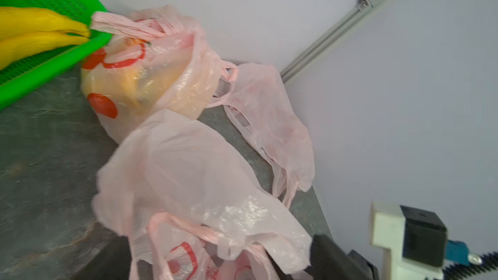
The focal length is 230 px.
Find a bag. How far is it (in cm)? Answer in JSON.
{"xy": [158, 68], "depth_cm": 36.5}
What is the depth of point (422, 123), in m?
0.58
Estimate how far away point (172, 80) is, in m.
0.37
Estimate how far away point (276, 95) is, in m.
0.77
